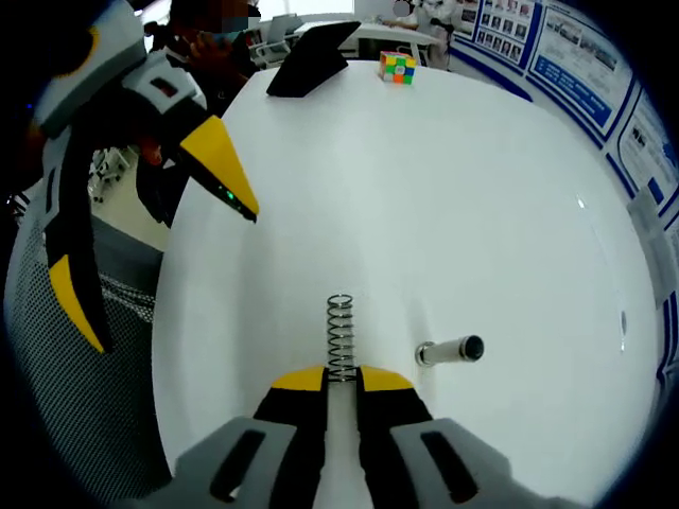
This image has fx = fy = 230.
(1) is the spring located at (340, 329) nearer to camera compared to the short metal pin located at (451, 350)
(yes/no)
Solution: no
